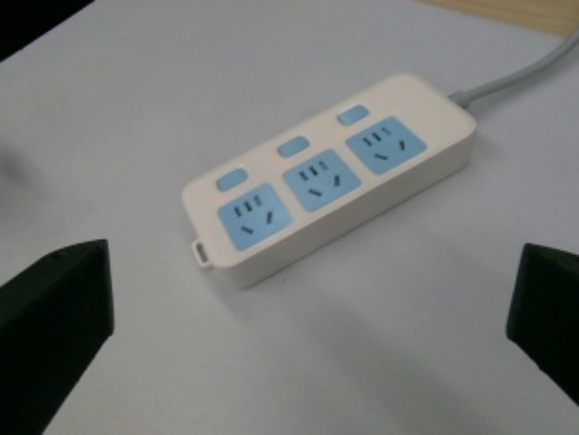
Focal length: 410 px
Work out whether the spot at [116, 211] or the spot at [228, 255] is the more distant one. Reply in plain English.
The spot at [116, 211] is more distant.
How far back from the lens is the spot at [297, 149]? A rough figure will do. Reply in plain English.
It's 25 centimetres away.
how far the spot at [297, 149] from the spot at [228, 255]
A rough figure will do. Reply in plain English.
The distance is about 8 centimetres.
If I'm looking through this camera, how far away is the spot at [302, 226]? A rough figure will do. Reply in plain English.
I'd say 22 centimetres.
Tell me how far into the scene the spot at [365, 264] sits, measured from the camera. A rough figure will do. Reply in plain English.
Roughly 23 centimetres.
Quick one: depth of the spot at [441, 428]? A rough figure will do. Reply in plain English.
That's 18 centimetres.
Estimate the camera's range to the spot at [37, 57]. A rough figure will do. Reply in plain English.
Estimated at 45 centimetres.
